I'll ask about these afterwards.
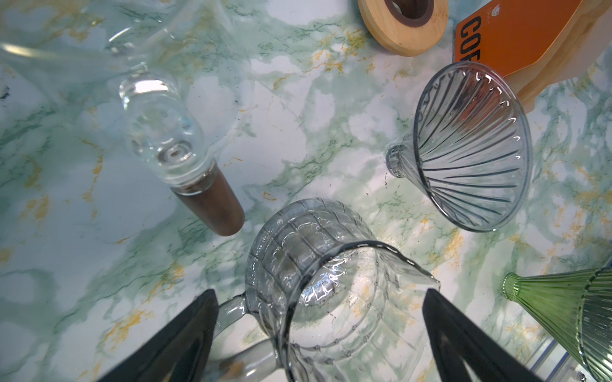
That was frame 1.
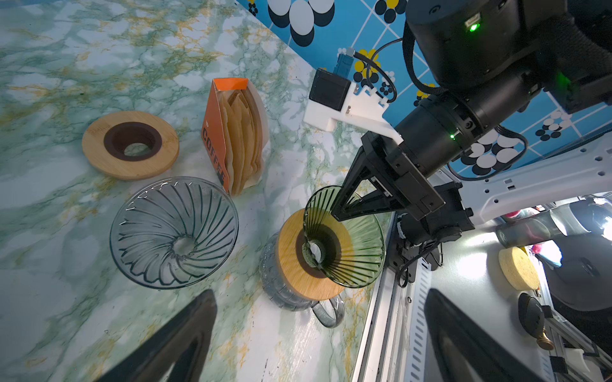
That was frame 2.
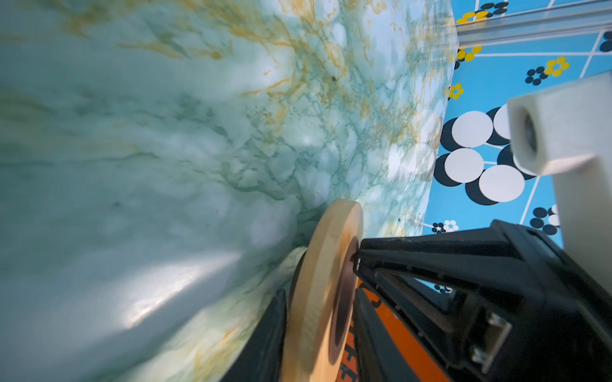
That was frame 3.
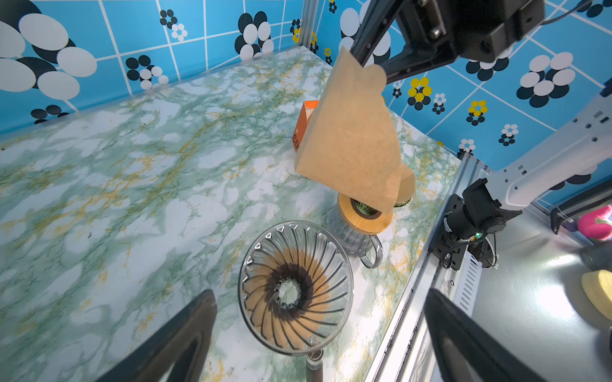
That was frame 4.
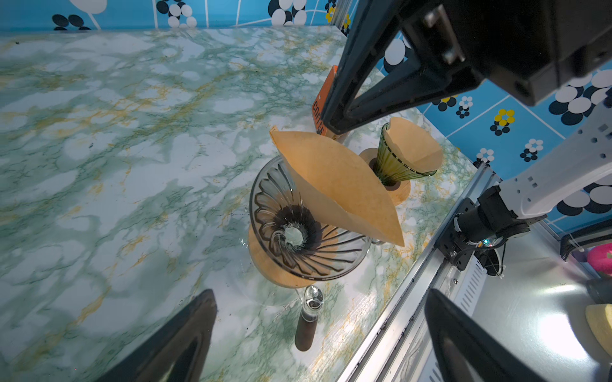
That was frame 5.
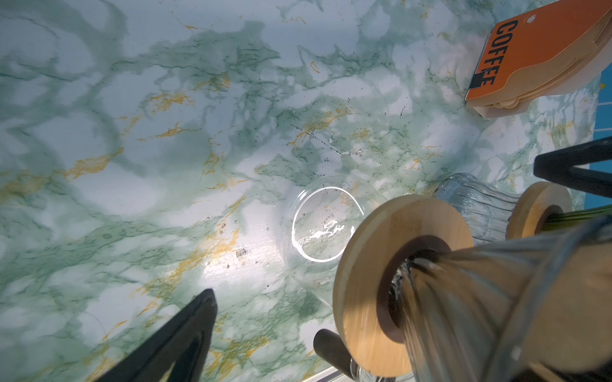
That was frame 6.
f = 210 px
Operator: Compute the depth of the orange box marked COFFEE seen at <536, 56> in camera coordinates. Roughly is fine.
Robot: approx. 240 millimetres
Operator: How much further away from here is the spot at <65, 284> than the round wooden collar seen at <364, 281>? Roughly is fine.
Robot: approx. 47 millimetres
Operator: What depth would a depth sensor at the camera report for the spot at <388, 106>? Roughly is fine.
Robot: approx. 249 millimetres
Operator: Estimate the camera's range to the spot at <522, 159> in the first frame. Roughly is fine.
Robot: approx. 166 millimetres
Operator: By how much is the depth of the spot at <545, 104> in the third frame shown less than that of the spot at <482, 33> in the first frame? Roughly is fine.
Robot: 139 millimetres
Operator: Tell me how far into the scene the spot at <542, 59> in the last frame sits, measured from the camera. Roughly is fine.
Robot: approx. 234 millimetres
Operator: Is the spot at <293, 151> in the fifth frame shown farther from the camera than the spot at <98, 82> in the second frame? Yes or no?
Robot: no
